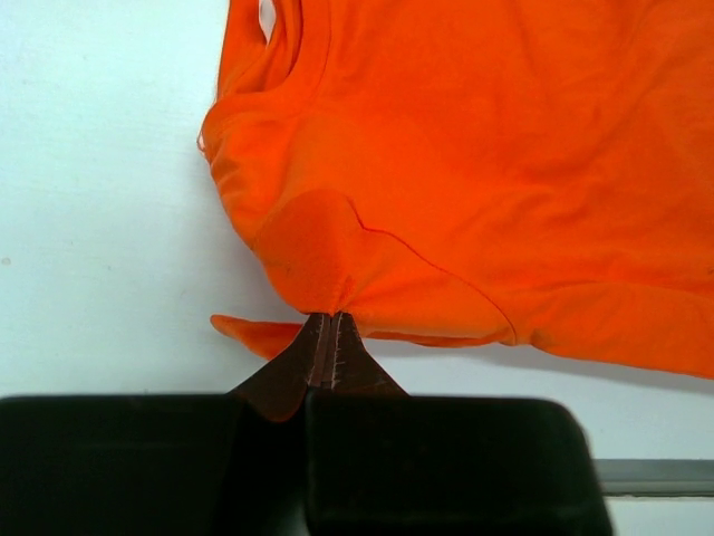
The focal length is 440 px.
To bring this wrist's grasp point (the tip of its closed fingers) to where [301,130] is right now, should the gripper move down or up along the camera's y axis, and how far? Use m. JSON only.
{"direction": "up", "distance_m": 0.105}

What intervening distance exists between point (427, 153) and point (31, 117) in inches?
9.94

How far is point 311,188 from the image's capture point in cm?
25.8

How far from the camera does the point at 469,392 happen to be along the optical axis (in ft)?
1.125

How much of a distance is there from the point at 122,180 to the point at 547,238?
0.948 ft

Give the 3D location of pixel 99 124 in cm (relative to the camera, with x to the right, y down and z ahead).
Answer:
(-15.9, -9.5, 27.8)

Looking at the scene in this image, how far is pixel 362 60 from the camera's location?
0.914 ft

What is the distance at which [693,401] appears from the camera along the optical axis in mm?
385

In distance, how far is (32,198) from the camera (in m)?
0.274

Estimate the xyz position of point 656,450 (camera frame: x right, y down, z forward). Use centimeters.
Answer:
(27.2, 15.8, 38.3)

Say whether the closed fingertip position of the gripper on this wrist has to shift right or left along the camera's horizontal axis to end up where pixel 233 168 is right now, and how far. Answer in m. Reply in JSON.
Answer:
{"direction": "left", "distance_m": 0.061}

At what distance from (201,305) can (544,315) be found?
23.6cm

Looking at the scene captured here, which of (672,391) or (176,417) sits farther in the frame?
(672,391)

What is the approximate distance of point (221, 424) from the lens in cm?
3.7

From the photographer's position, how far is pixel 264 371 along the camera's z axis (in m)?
0.092

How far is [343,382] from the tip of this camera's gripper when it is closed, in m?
0.064

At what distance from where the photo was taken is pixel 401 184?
287 millimetres

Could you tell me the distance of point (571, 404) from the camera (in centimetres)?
36.2

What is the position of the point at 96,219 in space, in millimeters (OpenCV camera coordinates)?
(-164, -34, 282)

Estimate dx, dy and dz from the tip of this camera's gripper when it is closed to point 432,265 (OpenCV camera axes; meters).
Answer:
(0.059, -0.021, 0.134)

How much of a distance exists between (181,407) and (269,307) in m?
0.278

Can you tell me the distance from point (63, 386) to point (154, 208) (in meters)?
0.133

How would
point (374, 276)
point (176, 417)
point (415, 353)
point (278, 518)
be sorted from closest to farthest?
point (176, 417)
point (278, 518)
point (374, 276)
point (415, 353)

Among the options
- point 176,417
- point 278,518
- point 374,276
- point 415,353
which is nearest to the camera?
point 176,417

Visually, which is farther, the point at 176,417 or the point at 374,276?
the point at 374,276

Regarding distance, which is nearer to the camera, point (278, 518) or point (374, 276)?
point (278, 518)
